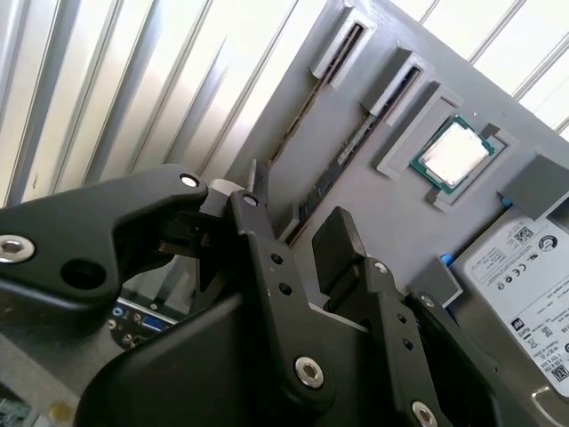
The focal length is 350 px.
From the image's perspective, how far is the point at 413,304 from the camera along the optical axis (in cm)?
11.5

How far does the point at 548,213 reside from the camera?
19.9 centimetres

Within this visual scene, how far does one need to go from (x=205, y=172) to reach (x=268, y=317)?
16.9cm

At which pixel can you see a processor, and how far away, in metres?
[458, 156], 0.207 metres

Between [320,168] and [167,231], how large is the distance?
137 millimetres

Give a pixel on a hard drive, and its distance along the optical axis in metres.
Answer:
[524,267], 0.205 metres

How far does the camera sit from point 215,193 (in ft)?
0.400

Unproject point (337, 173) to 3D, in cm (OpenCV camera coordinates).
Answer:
(3.1, -2.2, 20.1)

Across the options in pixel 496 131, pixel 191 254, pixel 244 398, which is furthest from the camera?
pixel 496 131

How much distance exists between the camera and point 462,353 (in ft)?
0.309

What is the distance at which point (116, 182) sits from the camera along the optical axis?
0.089 metres

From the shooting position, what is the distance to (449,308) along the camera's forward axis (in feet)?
0.792

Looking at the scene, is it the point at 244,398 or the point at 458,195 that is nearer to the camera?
the point at 244,398

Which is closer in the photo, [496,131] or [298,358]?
[298,358]

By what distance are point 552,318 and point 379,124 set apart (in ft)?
0.446

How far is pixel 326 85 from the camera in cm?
19.7

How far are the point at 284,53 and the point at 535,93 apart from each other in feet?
0.498

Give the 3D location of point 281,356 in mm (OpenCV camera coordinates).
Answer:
(0, 25, 62)

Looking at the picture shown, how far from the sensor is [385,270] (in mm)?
127
